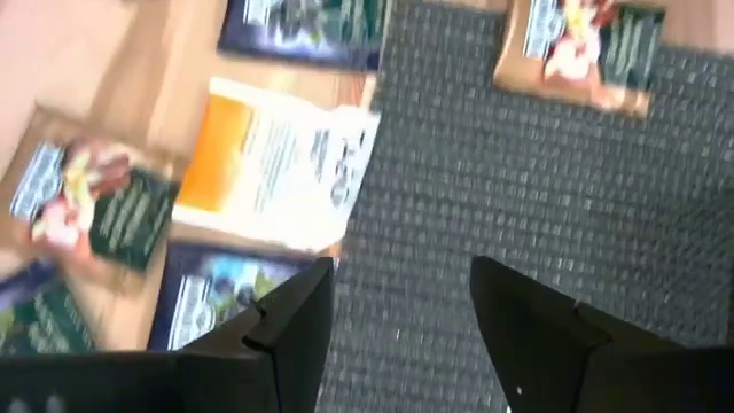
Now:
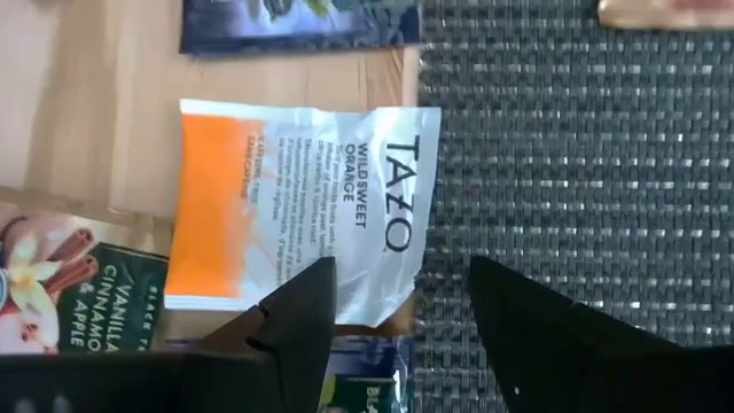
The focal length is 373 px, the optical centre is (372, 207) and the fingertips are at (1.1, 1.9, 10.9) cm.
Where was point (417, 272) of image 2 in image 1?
[347, 221]
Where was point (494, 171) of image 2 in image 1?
[411, 165]
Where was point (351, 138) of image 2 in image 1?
[320, 125]
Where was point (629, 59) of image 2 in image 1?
[509, 109]
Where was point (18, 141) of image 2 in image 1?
[89, 88]
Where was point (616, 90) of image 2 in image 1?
[498, 126]
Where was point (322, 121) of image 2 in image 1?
[303, 112]
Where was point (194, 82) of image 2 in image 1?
[222, 71]
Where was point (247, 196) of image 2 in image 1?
[243, 151]
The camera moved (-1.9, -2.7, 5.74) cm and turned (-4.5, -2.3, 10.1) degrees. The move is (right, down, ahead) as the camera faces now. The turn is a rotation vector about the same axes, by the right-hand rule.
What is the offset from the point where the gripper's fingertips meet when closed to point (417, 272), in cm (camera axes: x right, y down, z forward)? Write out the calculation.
In image 1: (347, 221)
Lens distortion: small
Corrected for the turn = (347, 221) rotated by (4.5, 2.3, -10.1) degrees = (362, 195)
Shift in y = 195 - 272 = -77 px
Pixels from centre = 195 - 207 = -12 px
Depth = (focal length * move down - pixels from centre * move ahead) / shift = (373 * (-2.7) - (-12) * 5.74) / (-77) = (-1007.1 - (-68.88)) / (-77) = -938.22 / (-77) = 12.2 cm
Right of the camera = (x - centre x) * depth / focal length = (417 - 372) * 12.2 / 373 = 1.5 cm
Down from the camera = (y - centre y) * depth / focal length = (272 - 207) * 12.2 / 373 = 2.1 cm
From the fingertips = (right, down, depth) - fingertips = (1.5, 2.1, 12.2) - (1.1, 1.9, 10.9) = (0.4, 0.2, 1.3) cm
Is that point where the fingertips would close? maybe
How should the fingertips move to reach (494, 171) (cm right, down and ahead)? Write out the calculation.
In image 1: (411, 165)
Lens distortion: small
Corrected for the turn = (411, 165) rotated by (4.5, 2.3, -10.1) degrees = (416, 127)
Shift in x = 416 - 494 = -78 px
Pixels from centre = 416 - 372 = 44 px
Depth = (focal length * move right - pixels from centre * move ahead) / shift = (373 * (-1.9) - 44 * 5.74) / (-78) = (-708.7 - 252.56) / (-78) = -961.26 / (-78) = 12.3 cm
Right of the camera = (x - centre x) * depth / focal length = (494 - 372) * 12.3 / 373 = 4.0 cm
Down from the camera = (y - centre y) * depth / focal length = (171 - 207) * 12.3 / 373 = -1.2 cm
From the fingertips = (right, down, depth) - fingertips = (4.0, -1.2, 12.3) - (1.1, 1.9, 10.9) = (2.9, -3.1, 1.4) cm
Is that point where the fingertips would close? no
